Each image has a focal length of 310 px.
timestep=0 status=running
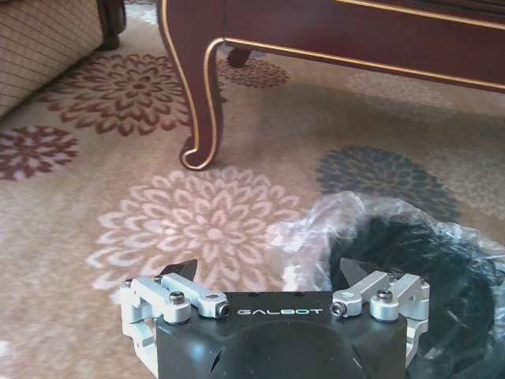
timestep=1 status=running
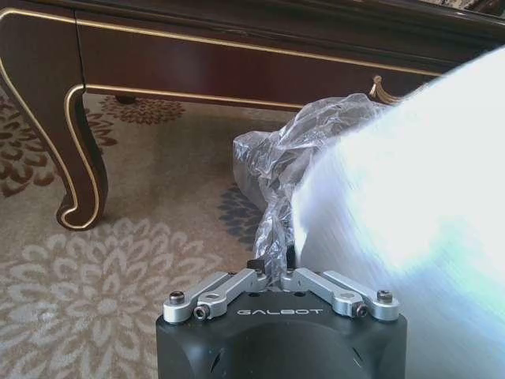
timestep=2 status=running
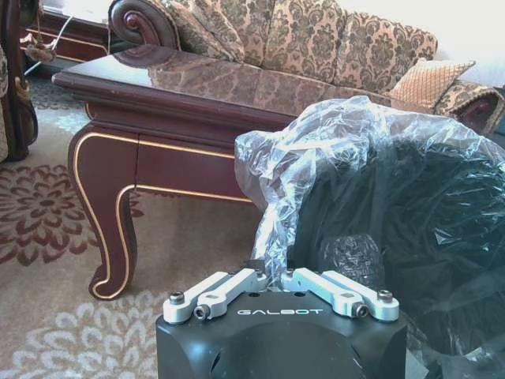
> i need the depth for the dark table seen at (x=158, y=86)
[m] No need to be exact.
approx. 0.50 meters
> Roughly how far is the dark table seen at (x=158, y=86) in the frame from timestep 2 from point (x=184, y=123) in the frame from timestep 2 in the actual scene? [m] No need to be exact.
approx. 0.07 meters
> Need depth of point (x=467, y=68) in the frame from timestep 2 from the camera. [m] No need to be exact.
approx. 1.84 meters
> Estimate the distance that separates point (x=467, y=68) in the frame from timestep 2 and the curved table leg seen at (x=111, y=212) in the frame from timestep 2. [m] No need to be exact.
approx. 2.15 meters
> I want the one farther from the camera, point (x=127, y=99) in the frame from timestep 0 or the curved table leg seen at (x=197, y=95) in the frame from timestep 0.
point (x=127, y=99) in the frame from timestep 0
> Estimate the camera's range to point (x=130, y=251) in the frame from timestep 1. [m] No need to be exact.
approx. 0.61 meters
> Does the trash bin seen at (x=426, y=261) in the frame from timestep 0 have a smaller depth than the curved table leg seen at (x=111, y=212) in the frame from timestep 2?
yes
